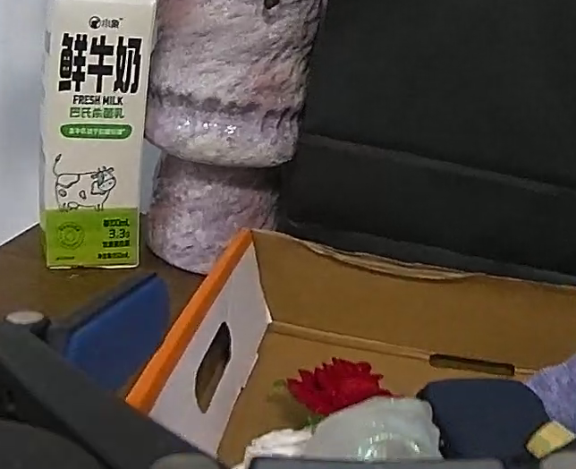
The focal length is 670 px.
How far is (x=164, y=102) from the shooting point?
0.476 meters

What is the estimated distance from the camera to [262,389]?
1.298ft

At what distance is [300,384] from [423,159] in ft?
0.636

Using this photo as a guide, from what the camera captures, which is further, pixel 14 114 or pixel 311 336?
pixel 14 114

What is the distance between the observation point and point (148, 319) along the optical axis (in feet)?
0.443

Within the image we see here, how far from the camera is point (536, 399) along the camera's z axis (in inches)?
13.32

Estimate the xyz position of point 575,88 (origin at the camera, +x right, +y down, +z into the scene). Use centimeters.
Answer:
(19.3, -9.5, 41.3)

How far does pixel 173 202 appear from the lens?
20.28 inches

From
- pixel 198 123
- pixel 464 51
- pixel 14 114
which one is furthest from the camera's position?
pixel 14 114

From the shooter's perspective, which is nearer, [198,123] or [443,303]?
[443,303]

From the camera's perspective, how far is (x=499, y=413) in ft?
1.050

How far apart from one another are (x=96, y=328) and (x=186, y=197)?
0.396m

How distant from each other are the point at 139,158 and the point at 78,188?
2.02 inches

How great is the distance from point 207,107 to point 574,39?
0.847 feet

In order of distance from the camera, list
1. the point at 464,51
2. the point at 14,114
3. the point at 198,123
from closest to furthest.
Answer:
the point at 464,51 < the point at 198,123 < the point at 14,114

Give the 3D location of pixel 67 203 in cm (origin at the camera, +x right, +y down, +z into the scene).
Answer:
(-16.2, -1.8, 47.4)

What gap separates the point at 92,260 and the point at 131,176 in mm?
73

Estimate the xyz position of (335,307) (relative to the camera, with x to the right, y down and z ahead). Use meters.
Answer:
(0.031, 0.049, 0.447)

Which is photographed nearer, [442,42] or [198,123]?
[442,42]

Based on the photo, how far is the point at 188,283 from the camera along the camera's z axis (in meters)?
0.508

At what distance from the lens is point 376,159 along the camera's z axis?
1.519 ft

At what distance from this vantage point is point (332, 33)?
0.444 metres

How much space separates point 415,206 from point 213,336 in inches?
7.53
